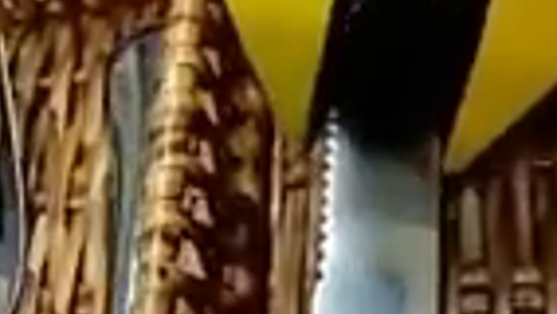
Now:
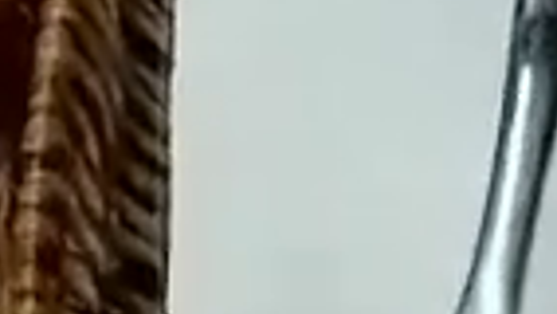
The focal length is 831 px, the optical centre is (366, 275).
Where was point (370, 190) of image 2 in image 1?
out of view
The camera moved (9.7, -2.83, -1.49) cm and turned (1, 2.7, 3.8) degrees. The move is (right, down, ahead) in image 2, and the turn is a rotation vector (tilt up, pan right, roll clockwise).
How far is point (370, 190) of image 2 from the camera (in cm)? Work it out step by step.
Match in image 1: out of view, so can't triangulate
Depth by eye ≈ 17.5 cm
